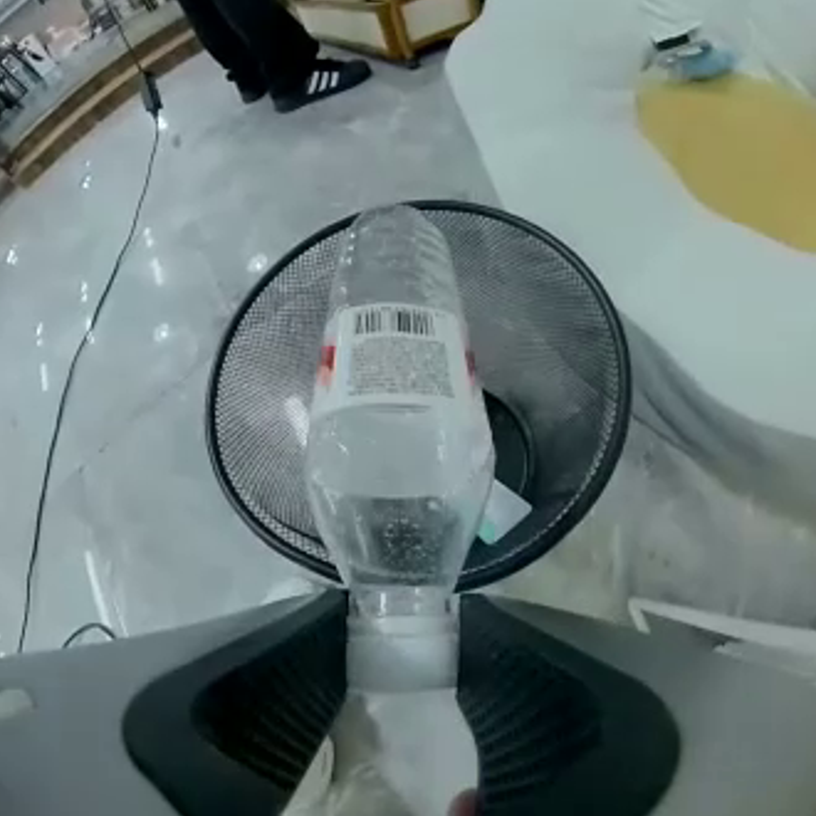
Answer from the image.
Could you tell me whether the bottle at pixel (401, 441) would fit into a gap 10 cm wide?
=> Yes.
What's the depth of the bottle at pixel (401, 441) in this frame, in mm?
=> 115 mm.
